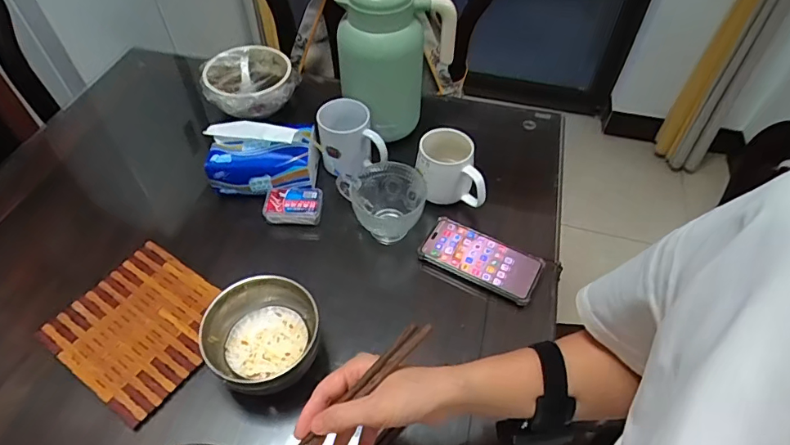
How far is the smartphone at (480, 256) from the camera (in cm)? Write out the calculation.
Edge pixels: (429, 234), (535, 285)
Actual span across the view ≈ 16.8 cm
Span in pixels = sqrt((535 - 429)^2 + (285 - 234)^2) = 118 px
Focal length ≈ 480 px
Depth = focal length * actual span / span in pixels = 480 * 16.8 / 118 = 68.3 cm
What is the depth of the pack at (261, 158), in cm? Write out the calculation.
Edge pixels: (206, 158), (318, 158)
Actual span across the view ≈ 17.5 cm
Span in pixels = 318 - 206 = 112 px
Depth = focal length * actual span / span in pixels = 480 * 17.5 / 112 = 75.0 cm
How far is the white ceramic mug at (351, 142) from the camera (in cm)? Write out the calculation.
Edge pixels: (329, 100), (358, 171)
Actual span across the view ≈ 12.5 cm
Span in pixels = sqrt((358 - 329)^2 + (171 - 100)^2) = 77 px
Depth = focal length * actual span / span in pixels = 480 * 12.5 / 77 = 77.9 cm
